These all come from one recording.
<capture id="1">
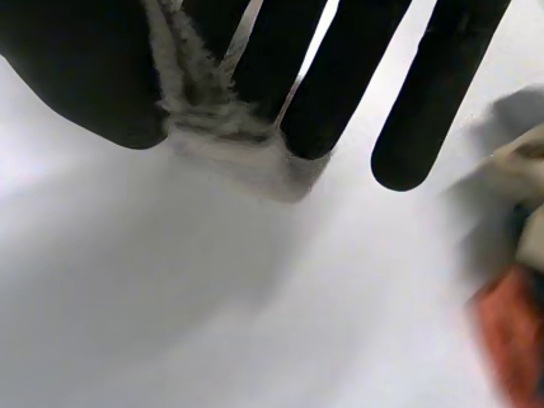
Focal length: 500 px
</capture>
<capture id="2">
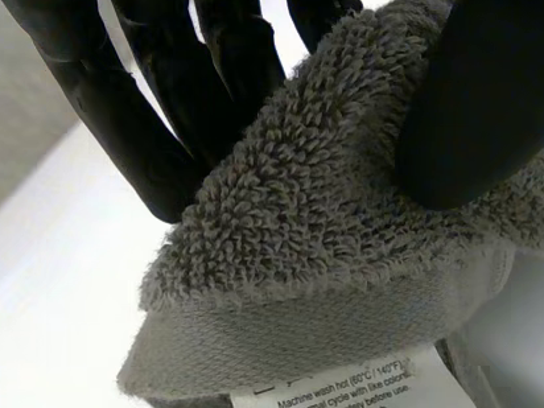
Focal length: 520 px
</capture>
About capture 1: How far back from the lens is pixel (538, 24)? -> roughly 49.1 cm
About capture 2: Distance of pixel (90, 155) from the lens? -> roughly 55.2 cm
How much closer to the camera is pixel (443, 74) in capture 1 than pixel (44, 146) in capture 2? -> 51.0 cm
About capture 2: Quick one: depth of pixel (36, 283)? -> roughly 45.8 cm
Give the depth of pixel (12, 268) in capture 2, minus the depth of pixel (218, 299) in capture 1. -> 28.5 cm
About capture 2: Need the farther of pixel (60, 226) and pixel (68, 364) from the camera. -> pixel (60, 226)
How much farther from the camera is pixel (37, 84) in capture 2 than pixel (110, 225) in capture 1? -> 39.4 cm
